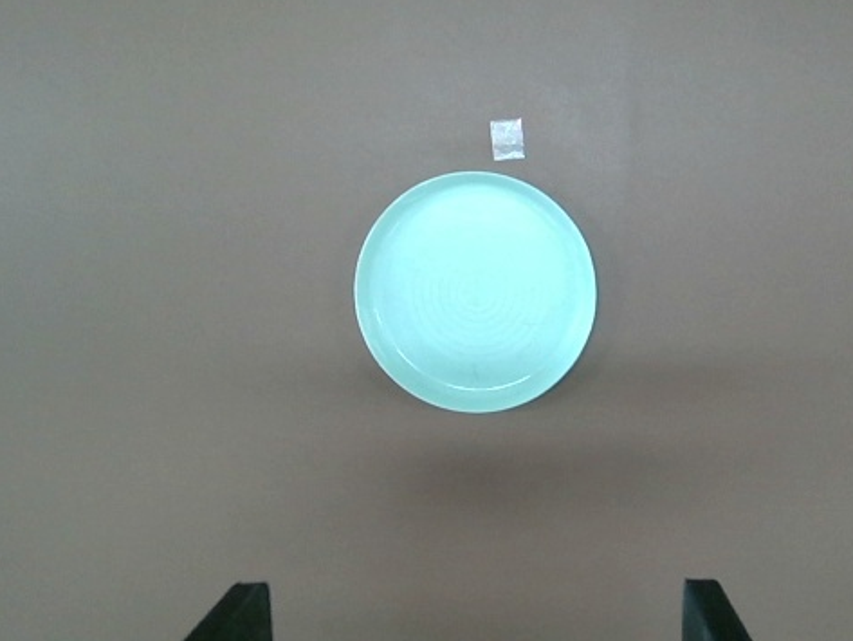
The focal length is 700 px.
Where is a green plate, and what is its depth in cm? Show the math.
Location: (473, 271)
Edges: (389, 207), (559, 377)
Apparent span = √((559 - 389)² + (377 - 207)²) = 240 px
Real span ≈ 18.4 cm
Depth = focal length · real span / apparent span = 700 · 18.4 / 240 = 53.7 cm
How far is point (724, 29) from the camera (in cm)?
50.8
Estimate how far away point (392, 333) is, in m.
0.55
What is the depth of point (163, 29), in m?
0.52
